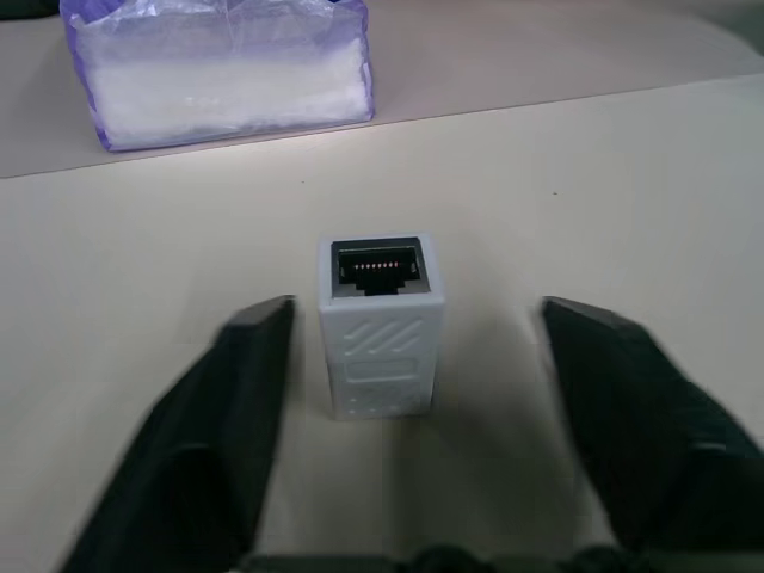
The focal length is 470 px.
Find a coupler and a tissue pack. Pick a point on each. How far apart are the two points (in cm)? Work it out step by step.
Coupler: at (383, 324), depth ≈ 8.0 cm
Tissue pack: at (220, 67), depth ≈ 15.2 cm
Gap in the image plane ≈ 9.5 cm
Depth gap = 15.2 − 8.0 = 7.2 cm
Distance = √(gap in the image plane² + depth gap²) = √(9.5² + 7.2²) = 11.9 cm
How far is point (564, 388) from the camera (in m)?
0.092
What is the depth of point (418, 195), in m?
0.141
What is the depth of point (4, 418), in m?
0.090
